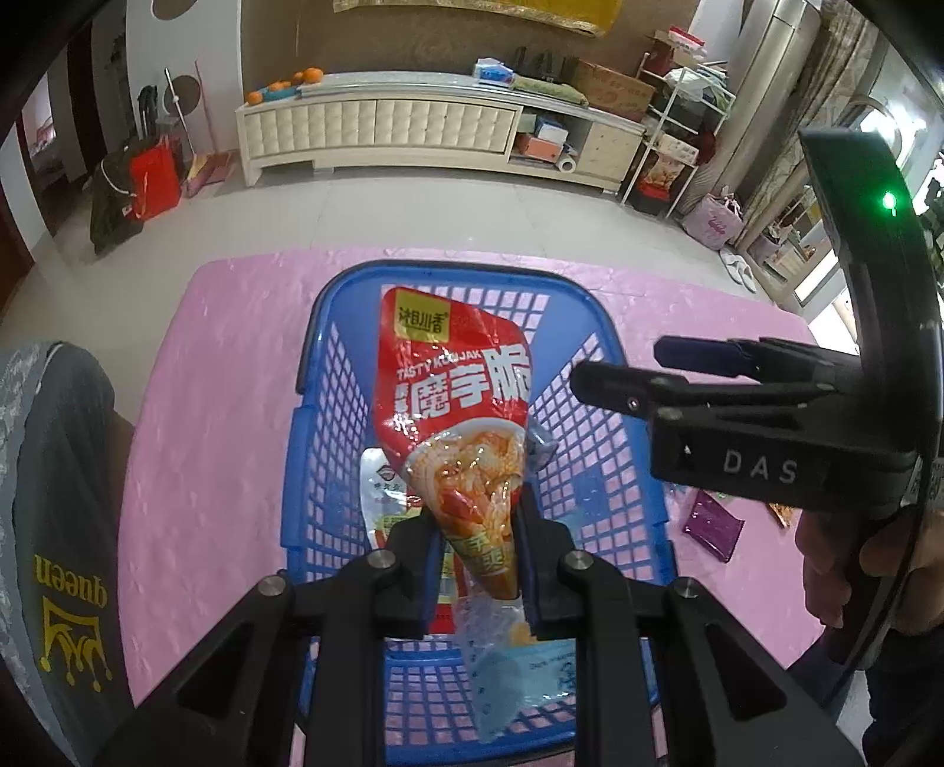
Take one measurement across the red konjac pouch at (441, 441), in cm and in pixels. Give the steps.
Physical size ~ 4.4 cm
Edge pixels: (378, 438), (524, 447)
Apparent size = sqrt((524 - 378)**2 + (447 - 438)**2) = 146 px
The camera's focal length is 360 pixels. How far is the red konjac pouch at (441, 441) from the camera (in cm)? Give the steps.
Depth = focal length * physical size / apparent size = 360 * 4.4 / 146 = 10.8 cm
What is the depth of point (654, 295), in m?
0.442
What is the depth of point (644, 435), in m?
0.175
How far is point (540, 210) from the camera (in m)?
1.269
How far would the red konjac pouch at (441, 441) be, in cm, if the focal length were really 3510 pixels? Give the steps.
Depth = focal length * physical size / apparent size = 3510 * 4.4 / 146 = 105.8 cm
